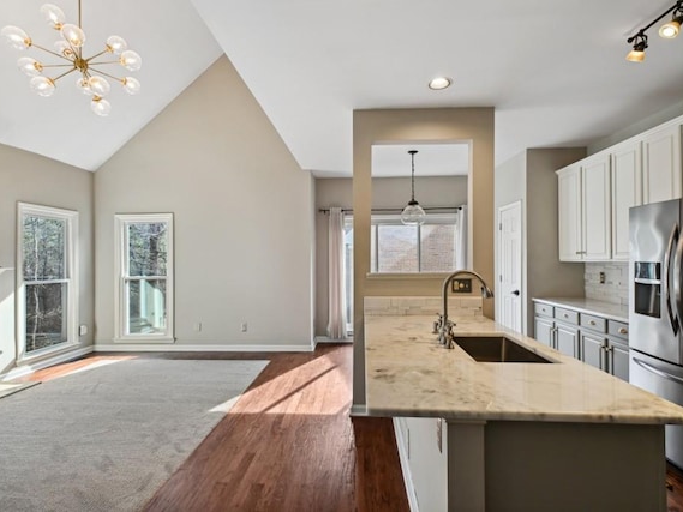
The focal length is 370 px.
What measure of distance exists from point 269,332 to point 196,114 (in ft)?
11.0

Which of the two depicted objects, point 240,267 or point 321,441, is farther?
point 240,267

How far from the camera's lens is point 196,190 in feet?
17.7

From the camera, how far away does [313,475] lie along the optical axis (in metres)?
2.28

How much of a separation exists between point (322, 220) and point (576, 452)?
5019 mm

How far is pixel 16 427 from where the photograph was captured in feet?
9.55

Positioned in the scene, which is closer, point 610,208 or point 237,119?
point 610,208

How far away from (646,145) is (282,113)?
9.61ft

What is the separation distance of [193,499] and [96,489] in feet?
1.94

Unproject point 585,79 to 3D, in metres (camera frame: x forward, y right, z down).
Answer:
(2.53, 1.69, -1.22)

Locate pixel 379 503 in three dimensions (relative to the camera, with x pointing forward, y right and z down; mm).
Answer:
(2012, 211, 1356)

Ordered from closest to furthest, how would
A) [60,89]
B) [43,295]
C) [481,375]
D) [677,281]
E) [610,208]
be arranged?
[481,375] → [677,281] → [610,208] → [60,89] → [43,295]

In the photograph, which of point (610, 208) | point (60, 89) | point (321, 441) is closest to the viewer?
point (321, 441)

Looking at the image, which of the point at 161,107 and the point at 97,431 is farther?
the point at 161,107

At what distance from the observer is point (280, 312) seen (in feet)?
17.6

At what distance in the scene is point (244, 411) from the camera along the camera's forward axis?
322cm

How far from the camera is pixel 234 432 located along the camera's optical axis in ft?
9.34

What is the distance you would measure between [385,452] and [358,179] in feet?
6.66

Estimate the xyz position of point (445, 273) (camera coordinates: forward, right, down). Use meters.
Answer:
(2.80, 0.80, 0.14)

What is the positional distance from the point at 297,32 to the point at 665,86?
107 inches

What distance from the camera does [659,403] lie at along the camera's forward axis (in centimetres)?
105

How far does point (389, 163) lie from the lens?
5.00 m

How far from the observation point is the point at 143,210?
5.43 meters
